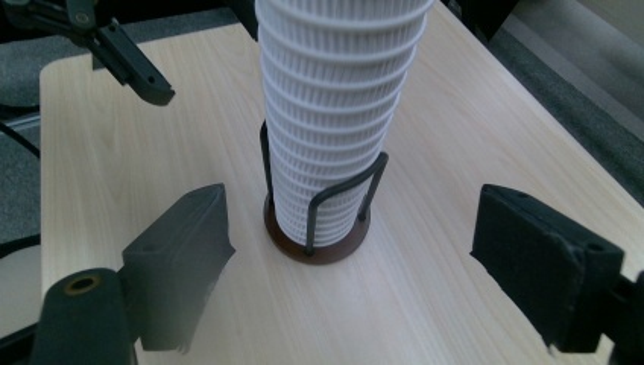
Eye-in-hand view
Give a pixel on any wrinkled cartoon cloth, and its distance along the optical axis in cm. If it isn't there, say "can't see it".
can't see it
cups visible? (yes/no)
Yes
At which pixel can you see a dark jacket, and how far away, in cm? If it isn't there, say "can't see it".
can't see it
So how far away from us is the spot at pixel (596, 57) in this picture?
Approximately 153.2 cm
